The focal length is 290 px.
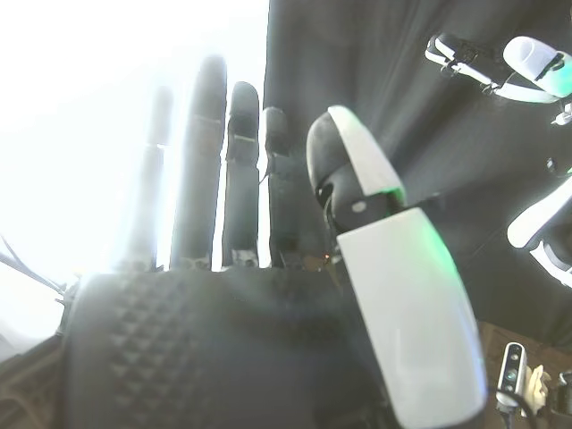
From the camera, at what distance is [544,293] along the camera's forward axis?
633 millimetres

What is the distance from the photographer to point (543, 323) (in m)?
0.655

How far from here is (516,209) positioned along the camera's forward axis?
23.01 inches

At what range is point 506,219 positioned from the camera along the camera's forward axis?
0.602m

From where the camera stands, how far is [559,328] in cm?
64.2
